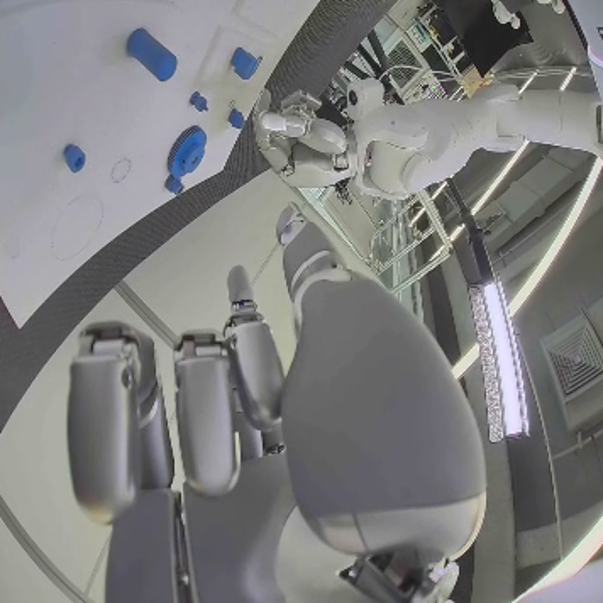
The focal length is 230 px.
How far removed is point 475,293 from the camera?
589 mm

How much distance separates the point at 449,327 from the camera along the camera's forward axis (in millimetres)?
2504

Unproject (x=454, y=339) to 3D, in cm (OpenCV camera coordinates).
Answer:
(185.1, 34.9, 238.7)

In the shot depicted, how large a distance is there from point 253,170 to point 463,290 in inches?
114.64

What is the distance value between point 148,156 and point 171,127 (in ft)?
0.124

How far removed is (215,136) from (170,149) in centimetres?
10.2

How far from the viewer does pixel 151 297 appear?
3.015 ft

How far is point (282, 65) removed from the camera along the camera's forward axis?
12.41 inches

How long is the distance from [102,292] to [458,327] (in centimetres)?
315.6

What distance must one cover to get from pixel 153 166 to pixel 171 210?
0.466 feet

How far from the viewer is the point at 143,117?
162 mm

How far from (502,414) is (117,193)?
82.9cm

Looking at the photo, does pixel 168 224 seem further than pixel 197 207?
No

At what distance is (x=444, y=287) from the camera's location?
9.196 ft

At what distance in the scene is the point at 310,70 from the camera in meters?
0.419

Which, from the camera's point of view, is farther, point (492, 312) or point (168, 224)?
point (492, 312)

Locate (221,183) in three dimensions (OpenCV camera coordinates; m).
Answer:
(-0.186, -0.220, 0.490)

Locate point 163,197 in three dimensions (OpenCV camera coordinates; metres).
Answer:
(-0.207, -0.128, 0.297)

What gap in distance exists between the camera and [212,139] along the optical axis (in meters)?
0.315

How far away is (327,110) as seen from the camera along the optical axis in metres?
1.495
